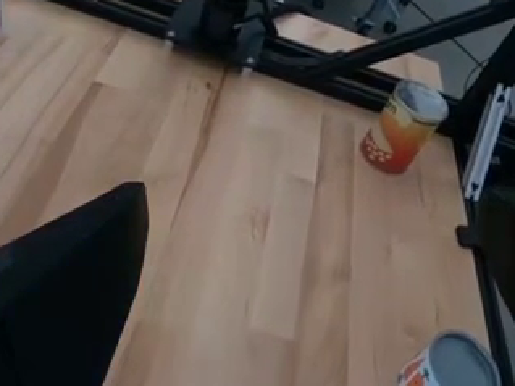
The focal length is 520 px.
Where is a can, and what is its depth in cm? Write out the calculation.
Location: (414, 112)
Edges: (379, 169), (429, 88)
Span in the image = sqrt((429 - 379)^2 + (169 - 88)^2) = 95 px
Physical span: about 11.5 cm
Depth = focal length * physical span / span in the image = 520 * 11.5 / 95 = 62.9 cm
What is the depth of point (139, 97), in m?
0.610
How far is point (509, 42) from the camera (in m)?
0.649
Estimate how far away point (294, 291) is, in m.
0.493
